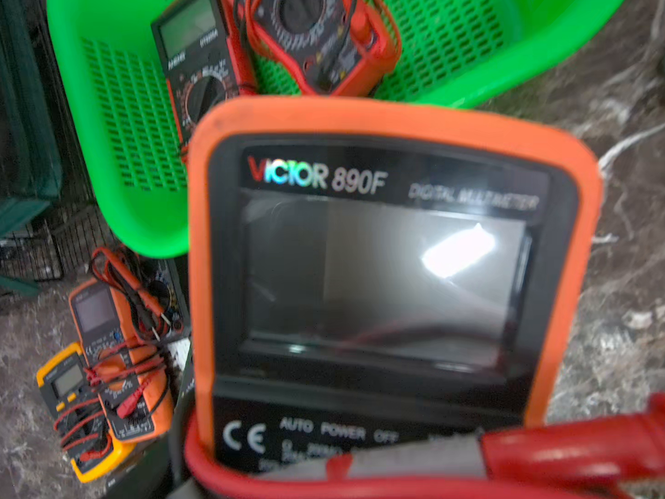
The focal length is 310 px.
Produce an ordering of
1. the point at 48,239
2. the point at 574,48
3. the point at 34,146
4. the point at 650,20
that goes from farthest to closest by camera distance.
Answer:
the point at 48,239 > the point at 34,146 > the point at 650,20 > the point at 574,48

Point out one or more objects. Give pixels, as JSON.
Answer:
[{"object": "red lead", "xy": [630, 443]}, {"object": "orange multimeter", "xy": [383, 276]}]

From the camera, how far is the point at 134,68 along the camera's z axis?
0.305 m

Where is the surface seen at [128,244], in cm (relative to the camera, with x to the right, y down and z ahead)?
(-15.6, -0.4, 24.9)

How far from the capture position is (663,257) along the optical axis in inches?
7.76

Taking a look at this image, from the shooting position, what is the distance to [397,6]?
9.76 inches

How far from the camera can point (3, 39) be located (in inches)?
10.95

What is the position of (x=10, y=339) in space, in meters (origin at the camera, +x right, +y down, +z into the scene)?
(-0.483, 0.127, 0.502)

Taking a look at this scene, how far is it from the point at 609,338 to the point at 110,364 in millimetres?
459

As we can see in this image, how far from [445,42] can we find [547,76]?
3.16 inches

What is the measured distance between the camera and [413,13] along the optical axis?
0.798 ft

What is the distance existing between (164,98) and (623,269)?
0.422m

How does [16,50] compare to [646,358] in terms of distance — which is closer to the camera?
[646,358]

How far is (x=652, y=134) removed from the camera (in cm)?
19.5

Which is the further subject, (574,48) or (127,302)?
(127,302)

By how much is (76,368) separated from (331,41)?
438 mm

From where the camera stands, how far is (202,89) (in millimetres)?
285

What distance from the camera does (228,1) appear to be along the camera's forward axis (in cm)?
25.5
